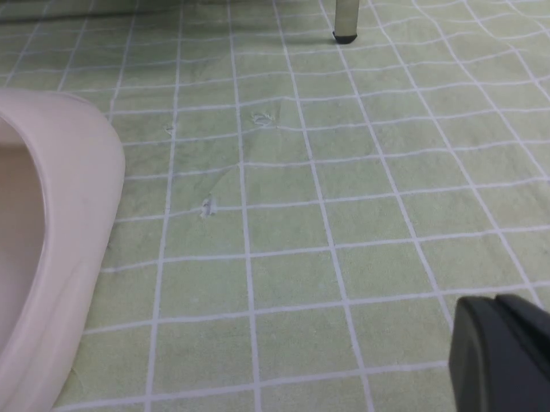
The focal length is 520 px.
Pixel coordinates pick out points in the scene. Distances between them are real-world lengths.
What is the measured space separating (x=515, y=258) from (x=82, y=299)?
0.227 meters

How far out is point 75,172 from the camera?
277 mm

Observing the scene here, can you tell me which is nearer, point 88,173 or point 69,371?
point 69,371

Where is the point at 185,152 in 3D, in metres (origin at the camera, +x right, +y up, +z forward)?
(-0.063, 0.038, 0.364)

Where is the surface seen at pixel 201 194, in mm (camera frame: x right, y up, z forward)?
(-47, 7, 330)

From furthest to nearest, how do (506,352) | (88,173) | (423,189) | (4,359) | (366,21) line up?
1. (366,21)
2. (423,189)
3. (88,173)
4. (4,359)
5. (506,352)

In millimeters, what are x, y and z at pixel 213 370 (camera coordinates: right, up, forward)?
(-28, -76, 239)

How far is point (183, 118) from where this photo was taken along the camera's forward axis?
396mm

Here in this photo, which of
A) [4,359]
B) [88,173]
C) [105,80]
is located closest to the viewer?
[4,359]

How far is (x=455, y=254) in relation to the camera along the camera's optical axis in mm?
286

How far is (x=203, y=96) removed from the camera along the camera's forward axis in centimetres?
41.7

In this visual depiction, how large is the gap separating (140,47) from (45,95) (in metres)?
0.185

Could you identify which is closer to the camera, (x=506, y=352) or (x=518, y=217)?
(x=506, y=352)

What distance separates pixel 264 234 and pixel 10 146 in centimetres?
18.3

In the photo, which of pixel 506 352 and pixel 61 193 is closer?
pixel 506 352

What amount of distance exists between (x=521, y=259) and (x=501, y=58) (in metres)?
0.232

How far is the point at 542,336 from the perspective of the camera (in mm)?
98

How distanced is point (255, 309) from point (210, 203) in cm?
8.7

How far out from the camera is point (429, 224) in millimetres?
304

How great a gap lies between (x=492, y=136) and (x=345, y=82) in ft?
0.407

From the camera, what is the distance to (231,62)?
18.03 inches

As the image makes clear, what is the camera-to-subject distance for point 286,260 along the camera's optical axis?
11.31 inches

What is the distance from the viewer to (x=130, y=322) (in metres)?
0.260
